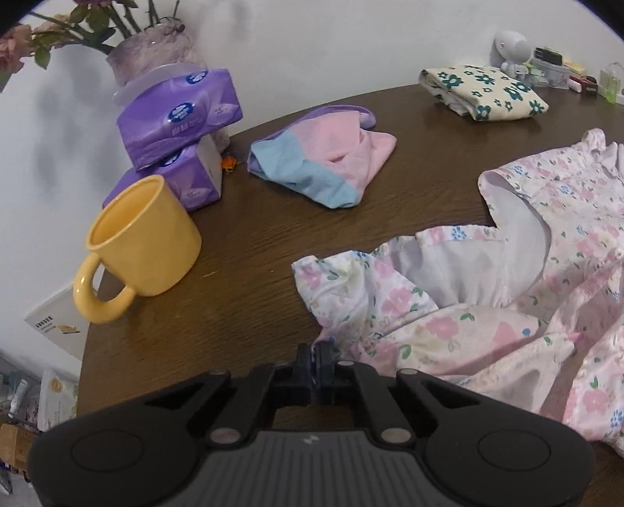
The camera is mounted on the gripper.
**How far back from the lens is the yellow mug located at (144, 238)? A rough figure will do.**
0.20 m or so.

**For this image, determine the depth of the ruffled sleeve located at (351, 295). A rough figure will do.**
Estimated at 0.16 m.

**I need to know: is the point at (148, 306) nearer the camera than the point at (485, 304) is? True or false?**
false

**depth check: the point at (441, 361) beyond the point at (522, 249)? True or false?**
false

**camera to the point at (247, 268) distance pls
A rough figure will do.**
The camera is 0.23 m from the point at (247, 268).

